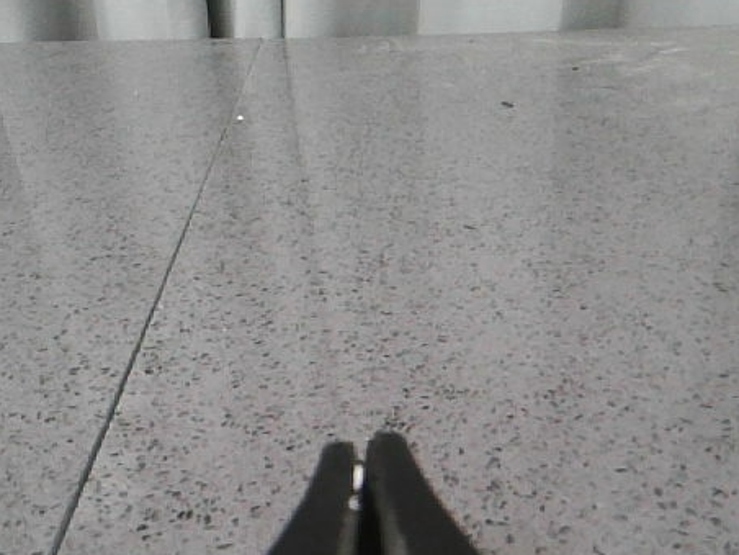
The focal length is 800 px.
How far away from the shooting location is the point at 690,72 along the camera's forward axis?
0.533m

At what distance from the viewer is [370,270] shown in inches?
12.23

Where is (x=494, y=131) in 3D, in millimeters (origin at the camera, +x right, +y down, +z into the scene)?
(69, -81, 445)

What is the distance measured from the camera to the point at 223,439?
228mm

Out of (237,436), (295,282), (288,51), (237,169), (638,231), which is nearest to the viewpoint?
(237,436)

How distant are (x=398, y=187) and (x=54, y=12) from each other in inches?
16.53

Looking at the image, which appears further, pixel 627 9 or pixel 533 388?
pixel 627 9

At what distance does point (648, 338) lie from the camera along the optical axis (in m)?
0.265

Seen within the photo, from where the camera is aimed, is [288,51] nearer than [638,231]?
No

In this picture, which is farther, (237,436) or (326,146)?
(326,146)

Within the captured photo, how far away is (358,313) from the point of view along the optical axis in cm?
28.3

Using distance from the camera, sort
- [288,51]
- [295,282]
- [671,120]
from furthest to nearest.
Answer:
[288,51], [671,120], [295,282]

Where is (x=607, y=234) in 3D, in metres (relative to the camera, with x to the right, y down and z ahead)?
(0.098, -0.018, 0.331)

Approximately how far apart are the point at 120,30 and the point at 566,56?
1.166 ft

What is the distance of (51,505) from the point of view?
20.8 centimetres

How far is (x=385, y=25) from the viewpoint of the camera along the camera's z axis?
0.661m

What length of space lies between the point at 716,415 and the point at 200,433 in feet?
0.485

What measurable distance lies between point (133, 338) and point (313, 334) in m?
0.062

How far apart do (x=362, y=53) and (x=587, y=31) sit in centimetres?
18.5

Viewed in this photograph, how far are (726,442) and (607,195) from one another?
167 millimetres

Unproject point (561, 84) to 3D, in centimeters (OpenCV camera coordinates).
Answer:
(12.4, -12.5, 51.9)

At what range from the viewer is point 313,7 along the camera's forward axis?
634mm

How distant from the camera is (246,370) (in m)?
0.255
